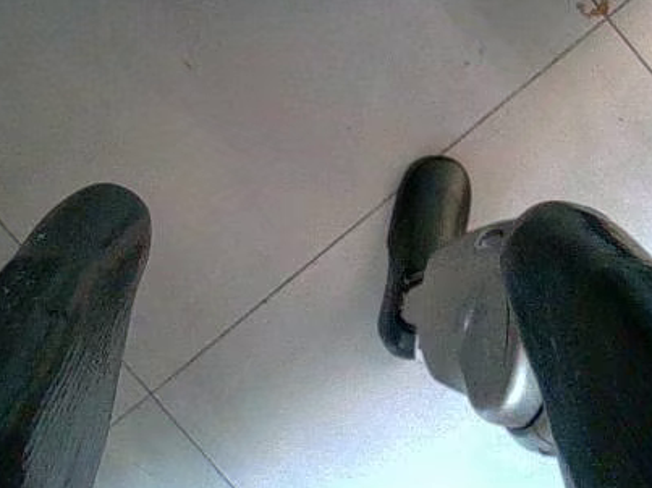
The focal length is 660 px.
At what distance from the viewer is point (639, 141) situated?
0.624 metres

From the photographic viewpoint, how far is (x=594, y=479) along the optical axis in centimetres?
8.4

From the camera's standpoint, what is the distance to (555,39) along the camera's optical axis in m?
0.605

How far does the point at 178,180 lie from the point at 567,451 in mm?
571

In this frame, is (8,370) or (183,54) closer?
(8,370)

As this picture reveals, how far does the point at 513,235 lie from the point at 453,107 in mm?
533

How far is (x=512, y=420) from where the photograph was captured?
313 millimetres

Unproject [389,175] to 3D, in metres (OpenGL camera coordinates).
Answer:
(0.059, 0.066, -0.629)

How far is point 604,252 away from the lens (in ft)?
0.277

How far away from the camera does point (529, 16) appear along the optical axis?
23.65 inches

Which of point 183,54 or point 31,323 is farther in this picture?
point 183,54

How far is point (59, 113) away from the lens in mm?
619

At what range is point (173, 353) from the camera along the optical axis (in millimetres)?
659

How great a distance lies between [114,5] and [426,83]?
30.4 cm

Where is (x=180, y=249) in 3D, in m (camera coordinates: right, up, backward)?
(-0.143, -0.005, -0.640)

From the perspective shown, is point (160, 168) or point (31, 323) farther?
point (160, 168)

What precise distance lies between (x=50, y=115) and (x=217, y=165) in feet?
0.562

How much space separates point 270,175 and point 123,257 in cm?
54.4

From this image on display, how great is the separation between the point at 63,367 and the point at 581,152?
0.628m

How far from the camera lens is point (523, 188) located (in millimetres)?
634

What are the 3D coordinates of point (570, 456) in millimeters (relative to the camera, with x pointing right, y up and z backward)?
(32, -28, -91)
